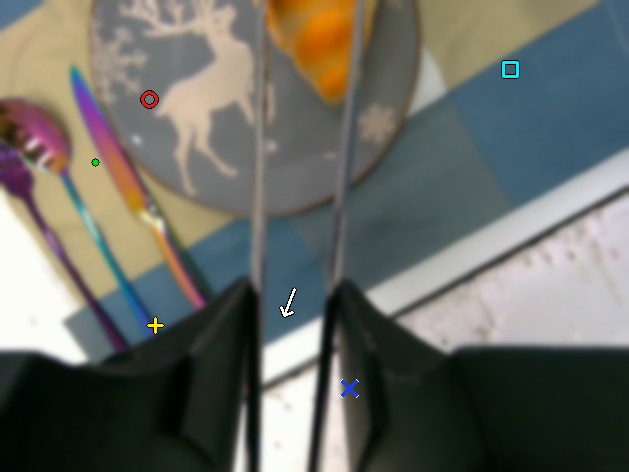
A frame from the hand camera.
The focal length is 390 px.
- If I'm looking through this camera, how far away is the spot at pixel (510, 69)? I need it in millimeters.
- Approximately 254 millimetres.
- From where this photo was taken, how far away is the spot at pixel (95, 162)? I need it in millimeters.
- About 278 millimetres from the camera.
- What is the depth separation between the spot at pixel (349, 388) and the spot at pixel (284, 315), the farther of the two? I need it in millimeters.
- The spot at pixel (284, 315) is farther by 189 millimetres.
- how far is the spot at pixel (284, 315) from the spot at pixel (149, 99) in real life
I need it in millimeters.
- About 179 millimetres.
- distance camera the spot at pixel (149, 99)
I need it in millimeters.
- Maybe 259 millimetres.
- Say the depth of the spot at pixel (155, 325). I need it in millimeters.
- 296 millimetres, roughly.
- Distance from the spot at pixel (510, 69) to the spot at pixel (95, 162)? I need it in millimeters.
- My estimate is 297 millimetres.
